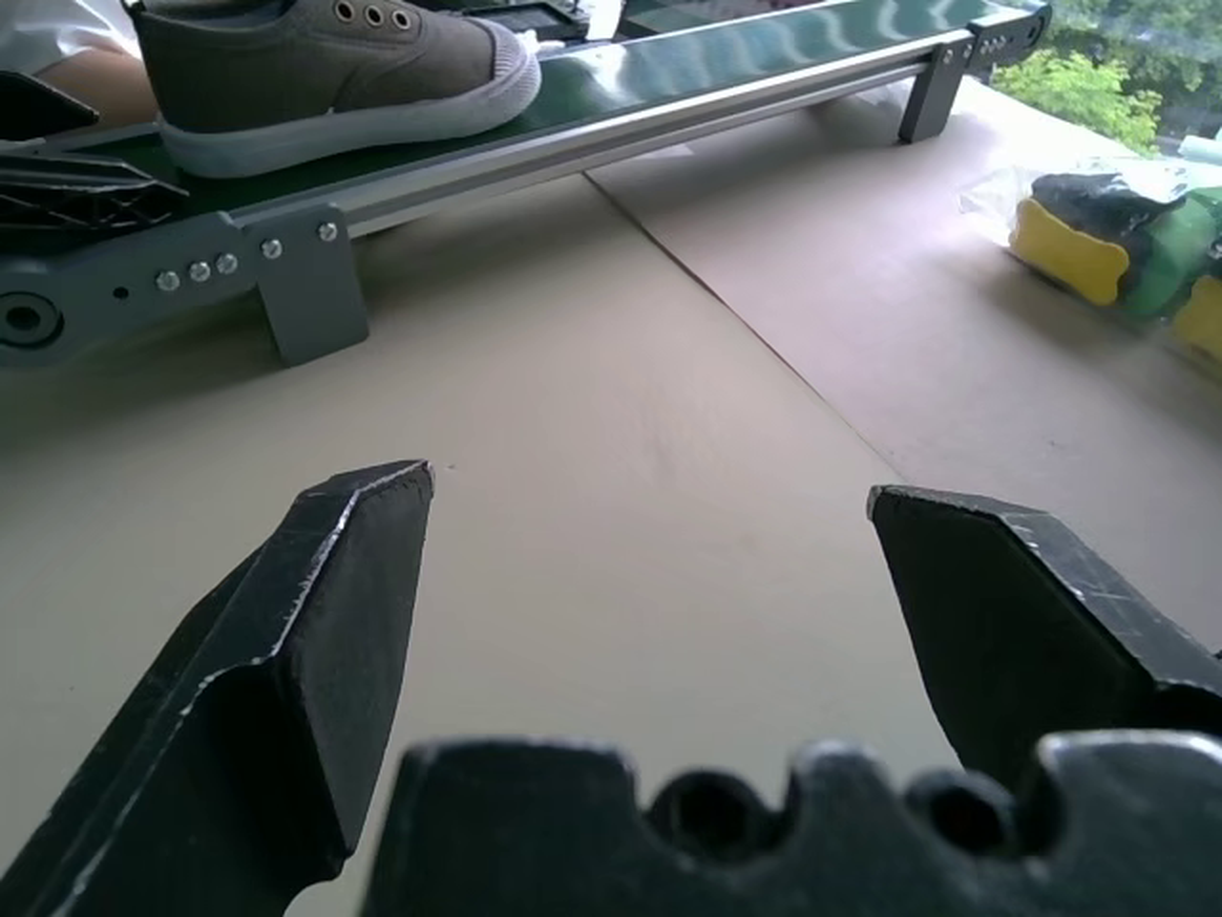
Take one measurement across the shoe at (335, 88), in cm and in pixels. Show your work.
Physical span ≈ 15.6 cm
Edges: (153, 88), (539, 88)
Span in the image = 539 − 153 = 386 px
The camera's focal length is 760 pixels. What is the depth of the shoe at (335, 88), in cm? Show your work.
Depth = focal length × physical span / span in the image = 760 × 15.6 / 386 = 30.7 cm
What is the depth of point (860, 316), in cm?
36.9
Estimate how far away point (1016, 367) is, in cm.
34.4
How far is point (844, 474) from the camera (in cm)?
29.4
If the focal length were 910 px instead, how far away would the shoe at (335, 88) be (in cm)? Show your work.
Depth = focal length × physical span / span in the image = 910 × 15.6 / 386 = 36.8 cm
